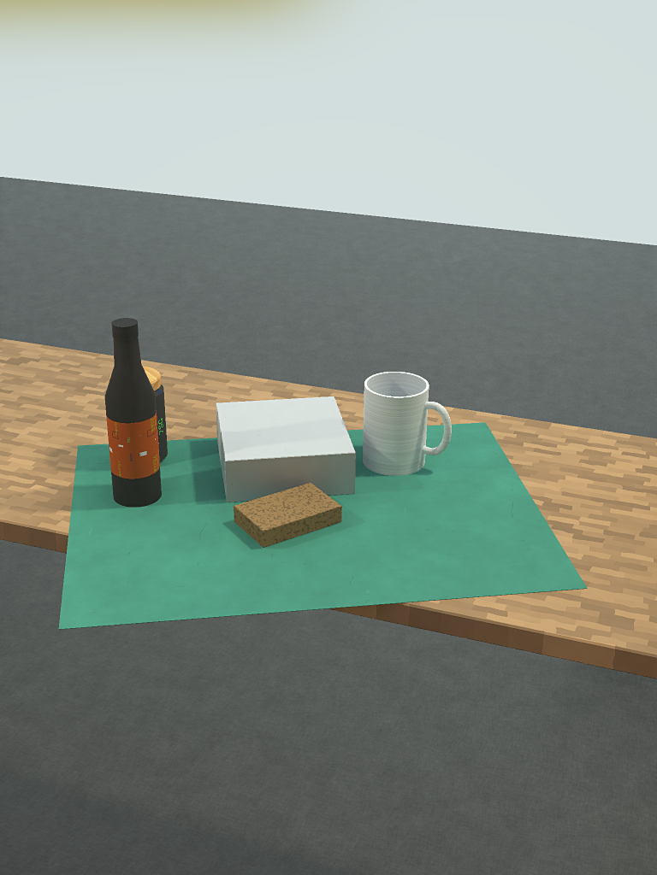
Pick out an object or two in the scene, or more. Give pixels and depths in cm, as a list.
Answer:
- box (287, 514): 136.4 cm

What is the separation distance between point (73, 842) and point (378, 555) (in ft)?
3.88

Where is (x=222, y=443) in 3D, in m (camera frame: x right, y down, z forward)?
(-0.133, 0.007, 1.452)

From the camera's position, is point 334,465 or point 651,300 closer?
point 334,465

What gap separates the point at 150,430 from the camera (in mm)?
1390

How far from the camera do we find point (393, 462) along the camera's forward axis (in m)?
1.49

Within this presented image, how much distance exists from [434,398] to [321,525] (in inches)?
104.36

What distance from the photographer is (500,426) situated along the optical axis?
1.64 metres

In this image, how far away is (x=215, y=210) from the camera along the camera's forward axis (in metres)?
6.11

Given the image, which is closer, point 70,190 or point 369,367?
point 369,367

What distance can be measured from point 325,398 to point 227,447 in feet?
0.63

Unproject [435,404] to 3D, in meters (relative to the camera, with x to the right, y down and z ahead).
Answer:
(0.136, -0.042, 1.472)

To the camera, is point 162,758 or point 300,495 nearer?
point 300,495

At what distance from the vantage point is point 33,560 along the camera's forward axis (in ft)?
10.01

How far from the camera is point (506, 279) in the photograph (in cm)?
513.5

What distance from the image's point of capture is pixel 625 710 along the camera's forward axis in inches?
99.57

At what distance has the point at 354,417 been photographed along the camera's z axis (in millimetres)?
1661

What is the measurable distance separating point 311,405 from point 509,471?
276 millimetres
